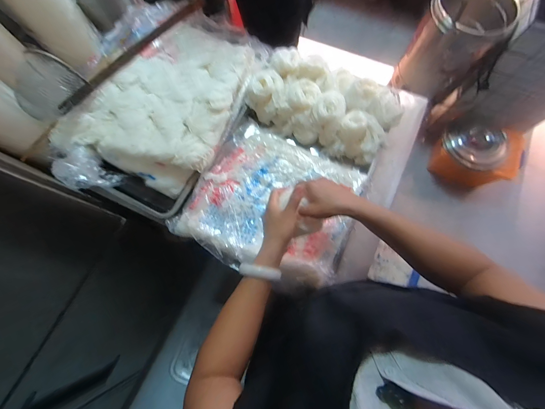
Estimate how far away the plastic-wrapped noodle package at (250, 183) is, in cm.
64.2
